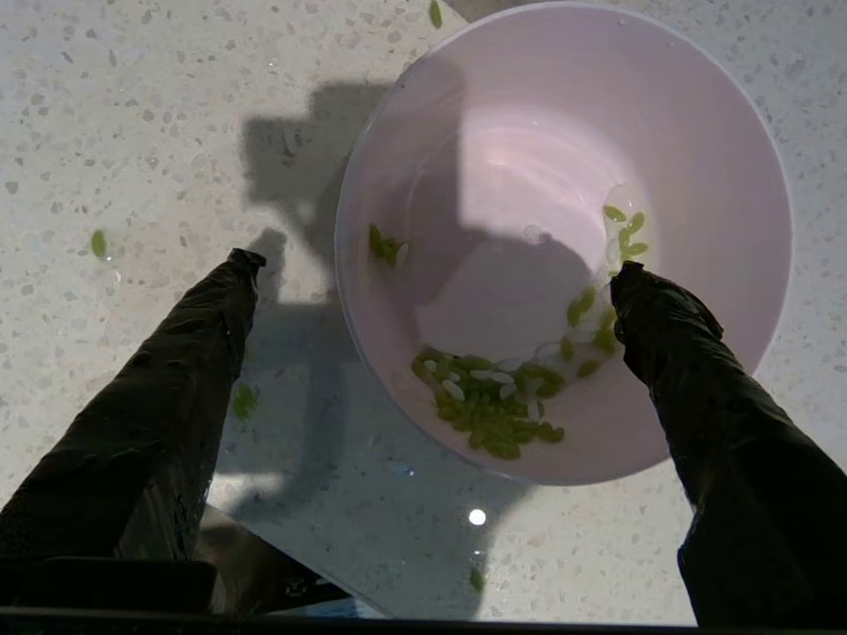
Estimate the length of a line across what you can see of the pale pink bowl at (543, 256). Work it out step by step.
Real span ≈ 12.6 cm
Opposite edges: (396, 403), (728, 74)
Span in the image = √((728 − 396)² + (403 − 74)²) = 467 px
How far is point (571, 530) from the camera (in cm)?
20.8
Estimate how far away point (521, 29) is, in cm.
15.4
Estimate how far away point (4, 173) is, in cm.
17.2
